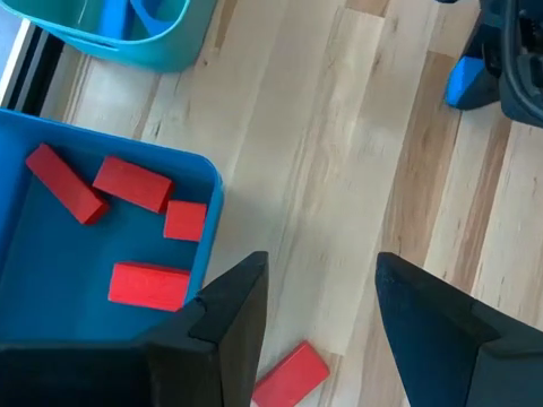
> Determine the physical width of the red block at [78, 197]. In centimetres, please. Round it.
2 centimetres
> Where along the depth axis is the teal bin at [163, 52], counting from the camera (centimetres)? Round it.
27 centimetres
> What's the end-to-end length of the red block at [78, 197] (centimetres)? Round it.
8 centimetres
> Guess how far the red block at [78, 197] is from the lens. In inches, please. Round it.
12 inches
